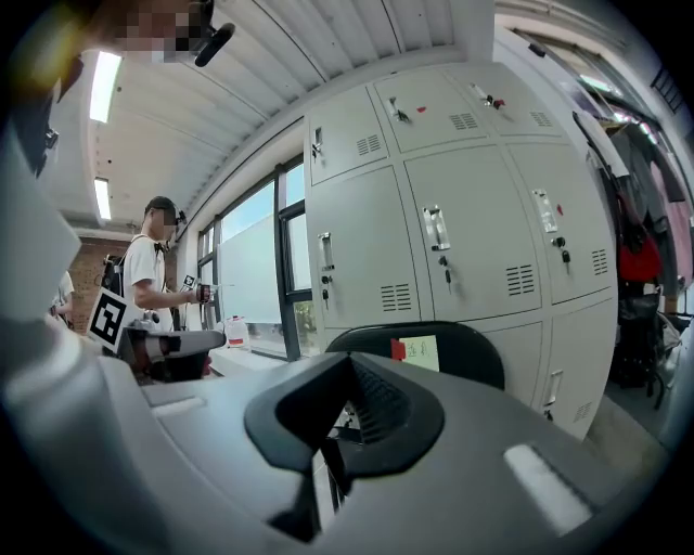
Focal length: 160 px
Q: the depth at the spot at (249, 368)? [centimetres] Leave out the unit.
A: 138.4
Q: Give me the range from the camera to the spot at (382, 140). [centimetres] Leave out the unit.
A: 39.9
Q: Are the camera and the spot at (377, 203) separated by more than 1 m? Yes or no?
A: no
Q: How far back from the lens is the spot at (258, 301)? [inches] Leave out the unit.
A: 68.2
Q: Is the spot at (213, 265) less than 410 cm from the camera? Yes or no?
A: yes
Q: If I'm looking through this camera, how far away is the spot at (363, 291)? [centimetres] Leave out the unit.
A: 40.5
